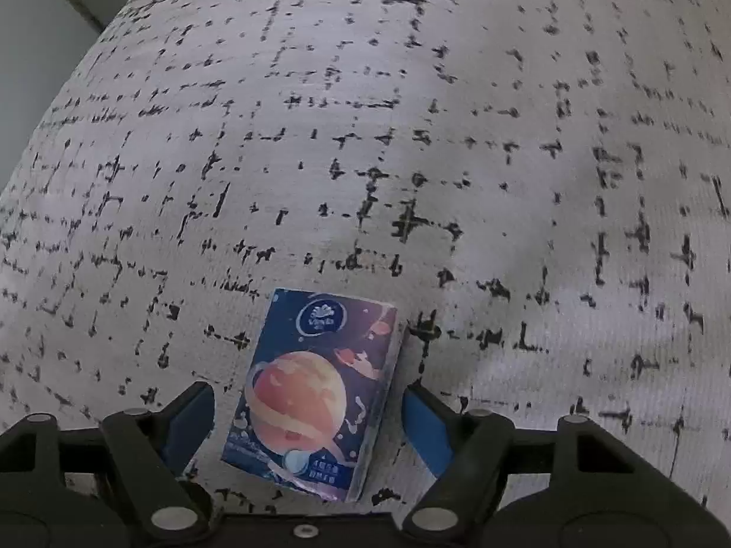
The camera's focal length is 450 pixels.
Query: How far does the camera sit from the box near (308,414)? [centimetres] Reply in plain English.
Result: From where the picture was taken, the box near (308,414) is about 14.6 cm away.
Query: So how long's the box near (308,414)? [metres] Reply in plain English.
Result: In real life, the box near (308,414) is about 0.071 m long.
